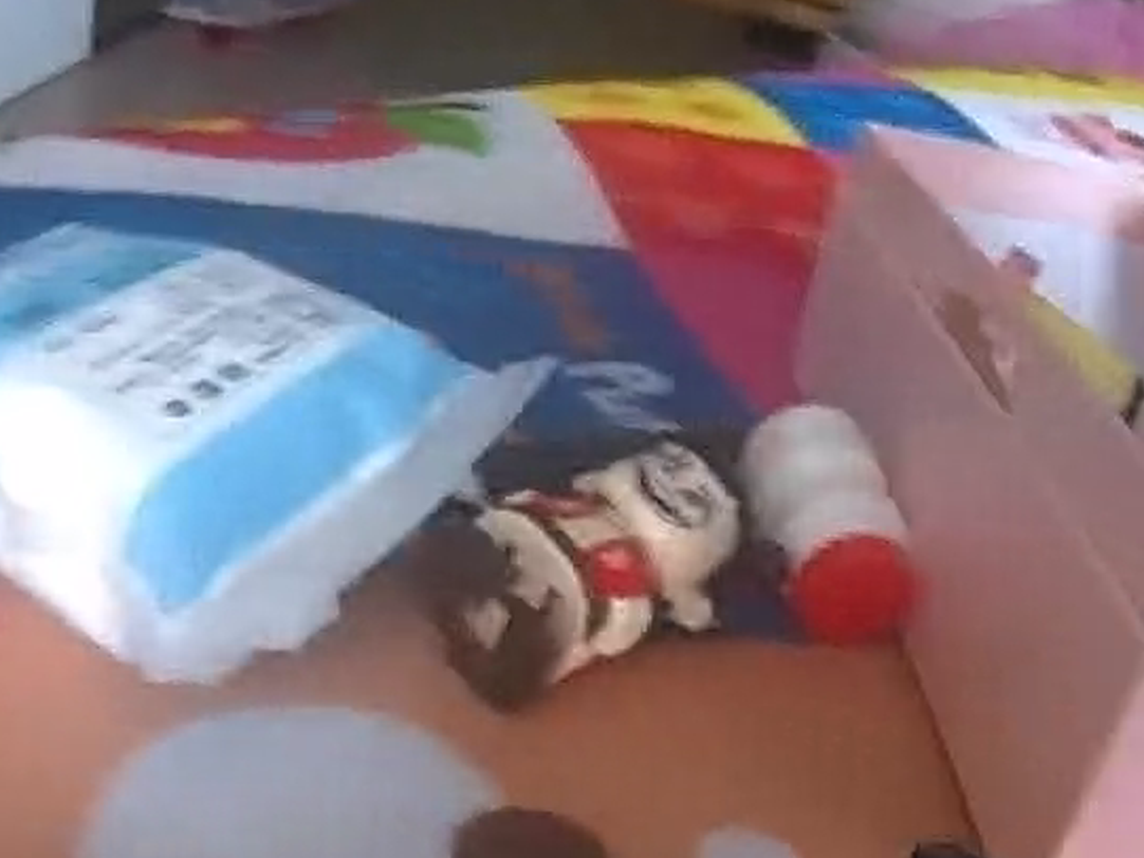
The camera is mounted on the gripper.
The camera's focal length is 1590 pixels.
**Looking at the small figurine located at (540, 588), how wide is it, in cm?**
Something like 2.8 cm.

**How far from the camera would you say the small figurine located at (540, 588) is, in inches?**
About 9.5 in.

